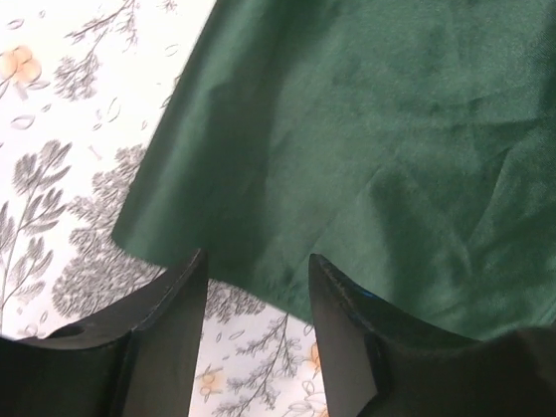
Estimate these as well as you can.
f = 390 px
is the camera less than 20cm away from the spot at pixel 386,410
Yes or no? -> Yes.
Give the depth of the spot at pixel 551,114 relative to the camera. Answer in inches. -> 7.5in.
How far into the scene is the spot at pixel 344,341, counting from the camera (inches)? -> 3.4in.
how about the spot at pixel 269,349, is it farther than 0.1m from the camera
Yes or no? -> Yes.
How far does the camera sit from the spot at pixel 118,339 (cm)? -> 6.5cm.
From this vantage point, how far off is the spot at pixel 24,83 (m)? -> 0.157m.
